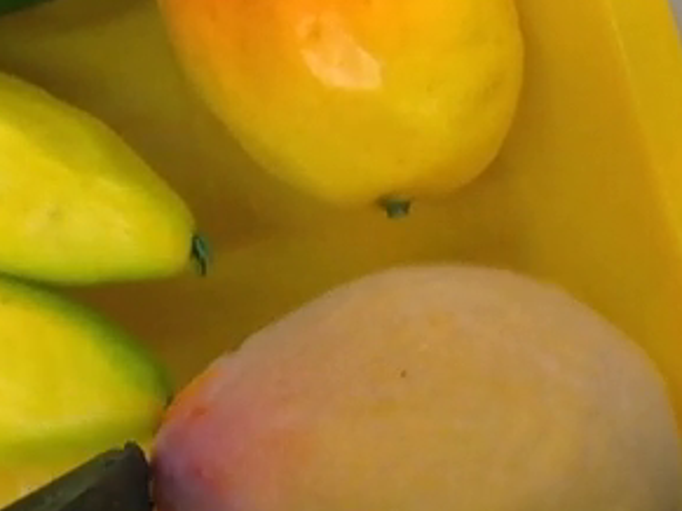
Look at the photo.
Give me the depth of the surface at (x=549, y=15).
0.169m
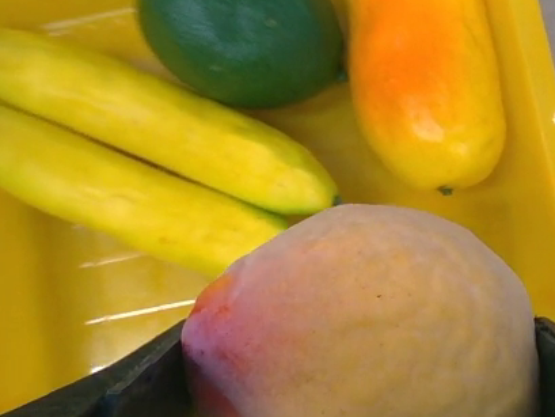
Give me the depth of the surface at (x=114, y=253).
0.281m
